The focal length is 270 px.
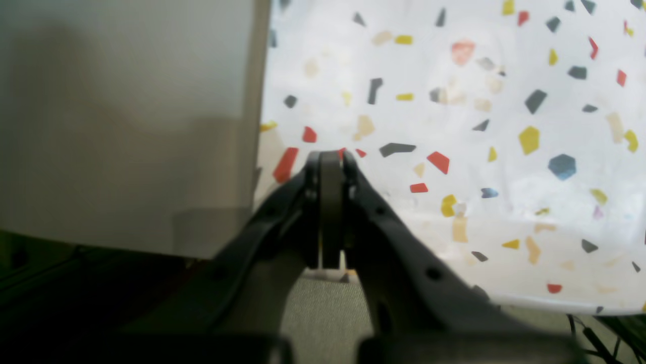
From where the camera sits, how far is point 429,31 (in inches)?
5.76

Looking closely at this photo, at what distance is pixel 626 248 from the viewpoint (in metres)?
0.153

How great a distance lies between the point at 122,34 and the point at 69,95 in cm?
5.1

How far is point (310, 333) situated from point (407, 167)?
3.458 feet

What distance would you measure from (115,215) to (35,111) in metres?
0.080

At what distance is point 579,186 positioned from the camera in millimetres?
151

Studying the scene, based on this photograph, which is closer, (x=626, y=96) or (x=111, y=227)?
(x=626, y=96)

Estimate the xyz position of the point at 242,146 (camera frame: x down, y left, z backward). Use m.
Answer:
(-0.023, 0.051, -0.164)

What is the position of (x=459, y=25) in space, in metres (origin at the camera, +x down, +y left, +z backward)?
(-0.085, -0.069, -0.145)

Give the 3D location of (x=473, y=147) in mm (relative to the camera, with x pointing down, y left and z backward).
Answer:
(-21, -81, -153)

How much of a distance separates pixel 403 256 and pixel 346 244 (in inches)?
1.32

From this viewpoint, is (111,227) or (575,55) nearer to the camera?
(575,55)

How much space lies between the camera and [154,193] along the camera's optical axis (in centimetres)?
17.1

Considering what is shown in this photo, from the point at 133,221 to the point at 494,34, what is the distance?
9.33 inches

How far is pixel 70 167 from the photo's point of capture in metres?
0.170

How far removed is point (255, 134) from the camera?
0.161 meters

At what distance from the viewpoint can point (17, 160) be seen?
0.172 metres

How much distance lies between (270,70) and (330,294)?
0.991 m

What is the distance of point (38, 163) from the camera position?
0.171m

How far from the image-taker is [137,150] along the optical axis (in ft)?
0.547
